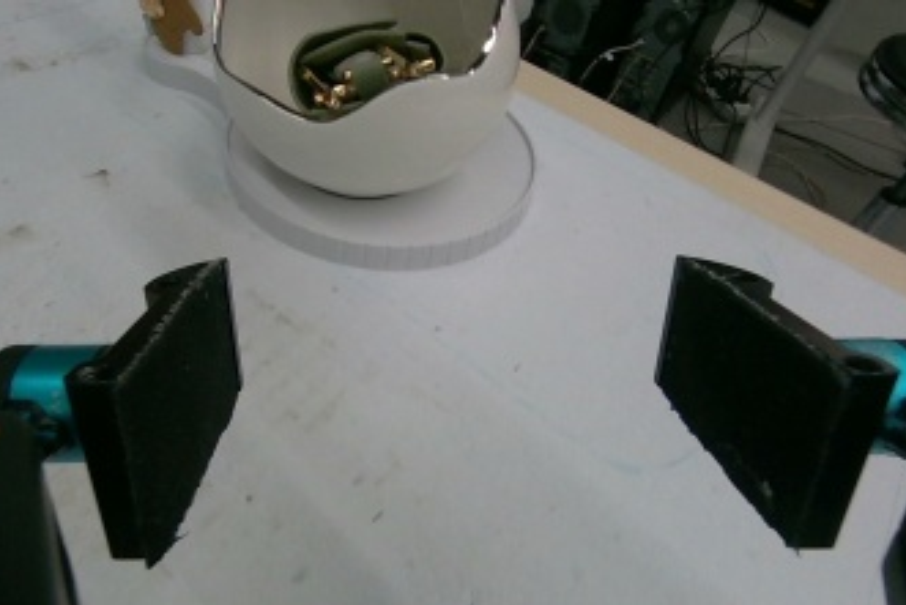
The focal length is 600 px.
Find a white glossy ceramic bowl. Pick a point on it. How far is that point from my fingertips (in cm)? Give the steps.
Where the fingertips would meet: at (448, 362), depth ≈ 11.2 cm
White glossy ceramic bowl: at (392, 146), depth ≈ 23.7 cm
Ahead = object depth − fingertip depth = 23.7 − 11.2 = 12.5 cm
Right of the fingertips ≈ -1.2 cm
Down from the fingertips ≈ -7.9 cm
Total distance = √(ahead² + right² + down²) = √(12.5² + (-1.2)² + (-7.9)²) = 14.8 cm
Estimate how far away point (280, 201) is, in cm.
27.9
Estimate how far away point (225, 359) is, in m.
0.102
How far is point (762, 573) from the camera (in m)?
0.209
